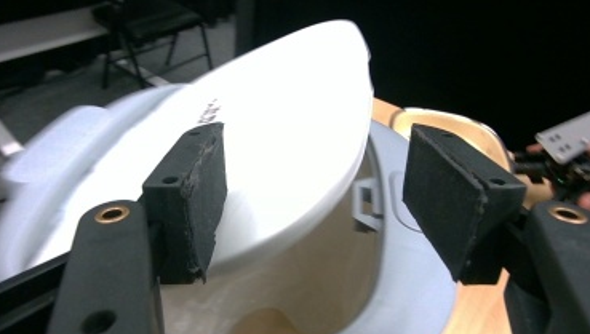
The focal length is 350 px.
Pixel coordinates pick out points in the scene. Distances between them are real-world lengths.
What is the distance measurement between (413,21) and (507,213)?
1.19 metres

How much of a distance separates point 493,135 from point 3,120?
80.49 inches

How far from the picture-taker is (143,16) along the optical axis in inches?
62.34

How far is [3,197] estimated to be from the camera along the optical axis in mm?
1310

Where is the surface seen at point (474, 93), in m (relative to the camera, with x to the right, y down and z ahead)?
(0.562, -0.231, 1.083)

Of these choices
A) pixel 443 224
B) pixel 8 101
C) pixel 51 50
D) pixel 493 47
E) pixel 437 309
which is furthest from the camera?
pixel 51 50

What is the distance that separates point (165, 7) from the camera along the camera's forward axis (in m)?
1.70

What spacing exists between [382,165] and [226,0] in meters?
2.69

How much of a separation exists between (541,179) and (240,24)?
140.5 cm

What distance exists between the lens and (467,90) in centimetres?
109.3

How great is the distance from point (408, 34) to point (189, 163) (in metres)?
1.22

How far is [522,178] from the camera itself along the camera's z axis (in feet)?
1.77

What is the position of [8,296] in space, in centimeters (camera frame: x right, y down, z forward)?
(-5.2, 2.4, 6.3)

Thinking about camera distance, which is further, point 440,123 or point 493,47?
point 493,47

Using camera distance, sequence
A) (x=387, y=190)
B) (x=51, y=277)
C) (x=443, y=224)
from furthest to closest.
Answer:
(x=387, y=190), (x=443, y=224), (x=51, y=277)

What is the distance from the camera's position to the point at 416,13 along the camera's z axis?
1093 mm

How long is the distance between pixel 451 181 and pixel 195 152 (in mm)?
65

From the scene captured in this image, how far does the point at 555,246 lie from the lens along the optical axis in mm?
61

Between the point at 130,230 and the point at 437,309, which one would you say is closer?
the point at 130,230

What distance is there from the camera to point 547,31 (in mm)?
869

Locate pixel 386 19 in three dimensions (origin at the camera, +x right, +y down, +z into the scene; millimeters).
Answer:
(313, -506, 1180)

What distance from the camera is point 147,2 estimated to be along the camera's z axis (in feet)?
5.67

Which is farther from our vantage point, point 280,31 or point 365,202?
point 280,31
